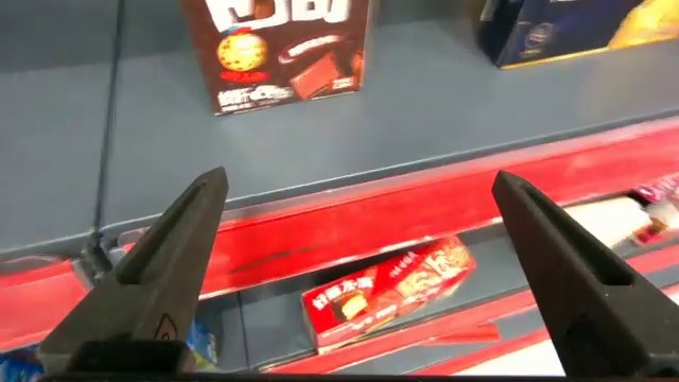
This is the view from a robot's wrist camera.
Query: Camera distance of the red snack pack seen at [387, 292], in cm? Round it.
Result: 46 cm
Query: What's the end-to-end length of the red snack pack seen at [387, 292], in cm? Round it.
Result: 24 cm
